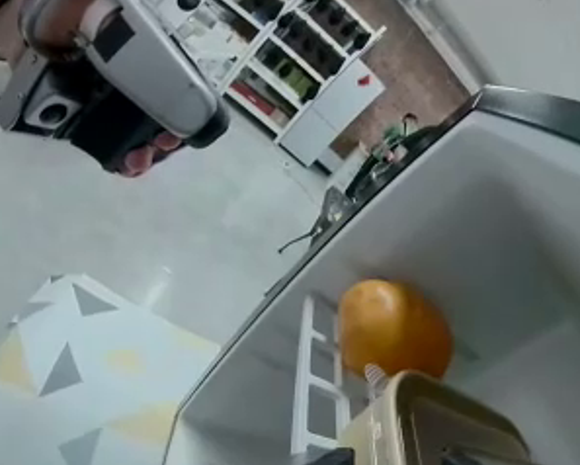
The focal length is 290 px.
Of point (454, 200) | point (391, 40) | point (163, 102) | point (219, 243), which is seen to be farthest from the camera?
point (391, 40)

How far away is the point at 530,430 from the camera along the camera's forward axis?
0.146 meters

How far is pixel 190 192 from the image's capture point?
227.2 cm

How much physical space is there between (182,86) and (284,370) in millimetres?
219

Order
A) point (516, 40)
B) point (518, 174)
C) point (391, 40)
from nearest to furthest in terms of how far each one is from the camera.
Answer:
point (518, 174)
point (516, 40)
point (391, 40)

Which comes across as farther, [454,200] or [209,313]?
[209,313]

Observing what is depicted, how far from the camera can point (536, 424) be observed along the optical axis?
14.5 centimetres

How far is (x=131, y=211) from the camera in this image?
1792 millimetres

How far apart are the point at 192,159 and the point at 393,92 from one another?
283.4 centimetres

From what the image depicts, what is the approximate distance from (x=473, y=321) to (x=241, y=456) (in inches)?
12.10

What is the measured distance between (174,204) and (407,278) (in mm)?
2072

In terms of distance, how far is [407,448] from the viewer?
0.086 m

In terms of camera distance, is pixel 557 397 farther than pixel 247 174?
No

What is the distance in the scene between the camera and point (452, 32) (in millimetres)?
3240

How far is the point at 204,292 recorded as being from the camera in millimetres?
1649

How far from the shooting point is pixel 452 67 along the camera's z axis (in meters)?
3.566

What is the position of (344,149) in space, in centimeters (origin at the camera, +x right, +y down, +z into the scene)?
(73.7, -121.4, 430.6)

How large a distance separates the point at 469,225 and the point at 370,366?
10.9 centimetres

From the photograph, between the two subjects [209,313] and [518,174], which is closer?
[518,174]

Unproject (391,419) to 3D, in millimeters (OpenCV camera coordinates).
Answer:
(36, 73, 96)

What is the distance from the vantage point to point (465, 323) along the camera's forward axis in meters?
0.191

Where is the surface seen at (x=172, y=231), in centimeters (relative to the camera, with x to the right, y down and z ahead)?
(-70.4, -2.0, 186.9)

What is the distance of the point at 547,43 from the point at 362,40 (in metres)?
2.137
